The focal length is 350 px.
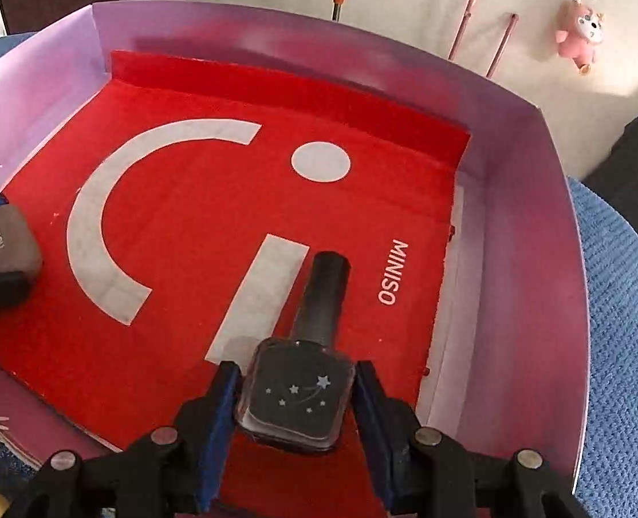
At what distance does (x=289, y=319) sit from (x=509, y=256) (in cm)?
10.5

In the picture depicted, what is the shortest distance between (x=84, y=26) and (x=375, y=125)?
22.8cm

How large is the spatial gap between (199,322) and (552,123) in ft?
4.697

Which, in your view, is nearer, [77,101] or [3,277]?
[3,277]

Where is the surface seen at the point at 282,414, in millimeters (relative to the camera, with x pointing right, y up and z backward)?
(-11, -46, -97)

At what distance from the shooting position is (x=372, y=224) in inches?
6.80

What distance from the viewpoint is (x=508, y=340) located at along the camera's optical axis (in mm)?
123

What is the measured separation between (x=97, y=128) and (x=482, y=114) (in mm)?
238

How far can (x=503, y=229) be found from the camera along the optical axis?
16.2 cm

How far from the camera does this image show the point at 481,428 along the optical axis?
111 mm

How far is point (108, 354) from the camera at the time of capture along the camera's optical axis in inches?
4.71

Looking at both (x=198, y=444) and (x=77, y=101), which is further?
(x=77, y=101)

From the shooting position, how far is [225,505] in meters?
0.098

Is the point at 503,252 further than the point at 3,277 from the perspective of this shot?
Yes

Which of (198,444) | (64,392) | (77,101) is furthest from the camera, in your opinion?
(77,101)

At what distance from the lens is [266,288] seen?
14.8 cm

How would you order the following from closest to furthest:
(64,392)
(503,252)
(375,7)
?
(64,392) → (503,252) → (375,7)

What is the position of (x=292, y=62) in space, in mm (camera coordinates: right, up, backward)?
(-14, 119, -188)

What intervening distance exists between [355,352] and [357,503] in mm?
60

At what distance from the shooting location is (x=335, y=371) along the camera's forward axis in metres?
0.108

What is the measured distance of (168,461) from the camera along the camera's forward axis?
2.53 inches

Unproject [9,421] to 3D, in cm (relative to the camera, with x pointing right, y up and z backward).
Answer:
(-10.4, -5.3, -7.4)

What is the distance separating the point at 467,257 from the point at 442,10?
1.160 m
